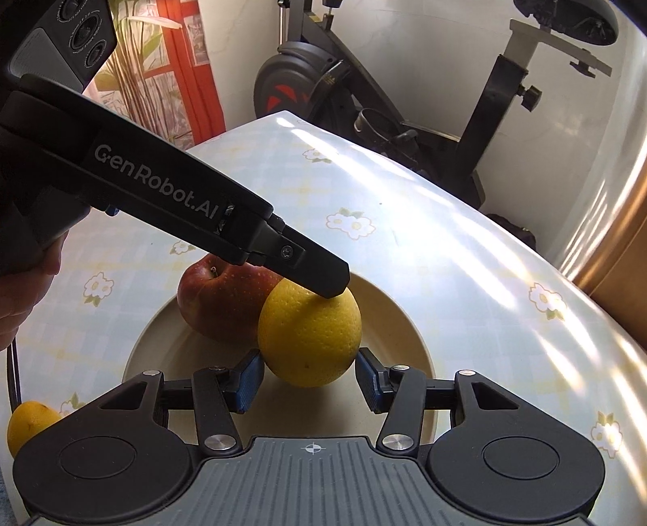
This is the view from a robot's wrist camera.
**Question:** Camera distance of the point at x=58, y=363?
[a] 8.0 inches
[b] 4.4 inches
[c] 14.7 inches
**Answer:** [a]

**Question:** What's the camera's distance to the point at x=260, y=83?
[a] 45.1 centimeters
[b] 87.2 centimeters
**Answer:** [b]

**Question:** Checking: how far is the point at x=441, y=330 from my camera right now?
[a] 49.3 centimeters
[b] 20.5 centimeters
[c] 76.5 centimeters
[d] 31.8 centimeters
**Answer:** [b]

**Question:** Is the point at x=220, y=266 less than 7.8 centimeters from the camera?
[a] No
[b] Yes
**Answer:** [a]

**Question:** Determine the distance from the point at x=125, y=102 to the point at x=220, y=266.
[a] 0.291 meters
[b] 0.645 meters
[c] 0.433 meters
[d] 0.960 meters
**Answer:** [b]

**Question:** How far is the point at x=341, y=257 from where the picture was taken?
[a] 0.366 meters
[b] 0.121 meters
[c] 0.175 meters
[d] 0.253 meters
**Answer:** [d]

